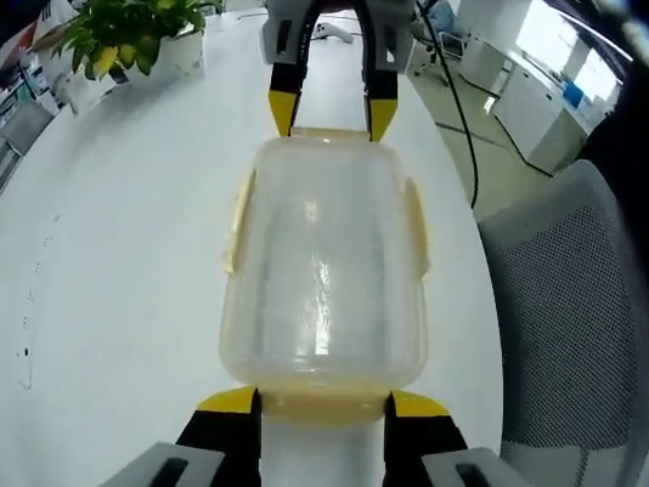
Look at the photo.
<question>the depth at the yellow end latch seen at column 323, row 398?
1) 19.1 cm 2) 9.9 cm</question>
<answer>2</answer>
<question>Tell me the distance from the camera to the spot at pixel column 195, row 91.
1) 39.1 cm 2) 22.3 cm</question>
<answer>1</answer>
<question>Which one is more in the foreground, the spot at pixel column 186, row 298 or the spot at pixel column 408, row 158?
1) the spot at pixel column 186, row 298 2) the spot at pixel column 408, row 158</question>
<answer>1</answer>
<question>what's the real distance the yellow end latch seen at column 323, row 398 to the spot at pixel column 195, row 91
1) 53.3 cm 2) 237.8 cm 3) 502.3 cm 4) 112.5 cm</question>
<answer>1</answer>
<question>Compute the depth of the spot at pixel column 130, row 259 in camera coordinates.
1) 8.1 cm 2) 5.0 cm 3) 13.4 cm 4) 21.9 cm</question>
<answer>4</answer>
